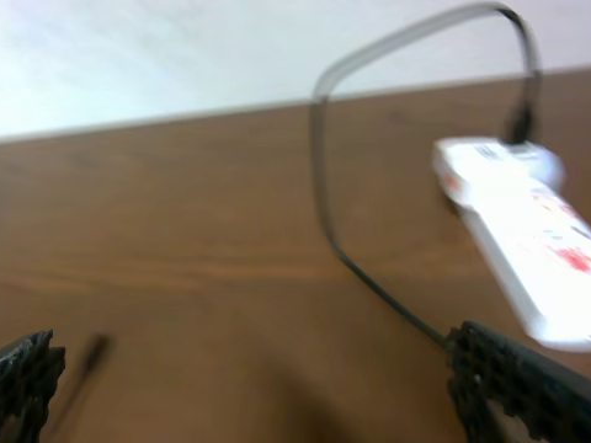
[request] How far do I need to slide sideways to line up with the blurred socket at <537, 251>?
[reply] Something like 18.5 cm to the right.
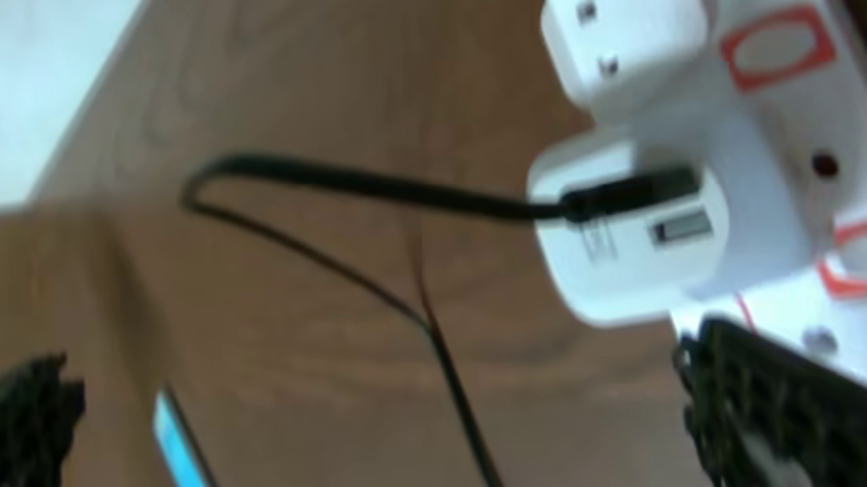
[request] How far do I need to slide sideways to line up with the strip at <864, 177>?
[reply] Something like 12.0 cm to the right.
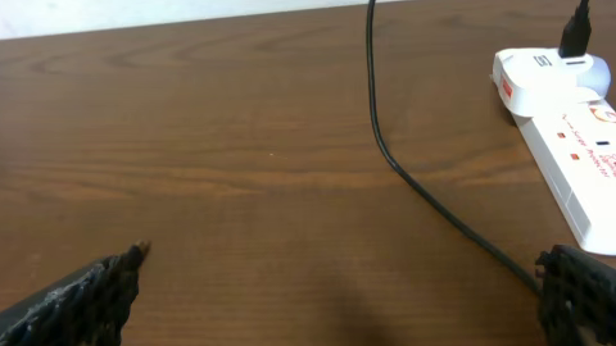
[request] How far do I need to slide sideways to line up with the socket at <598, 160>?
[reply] Something like 16.9 cm to the right.
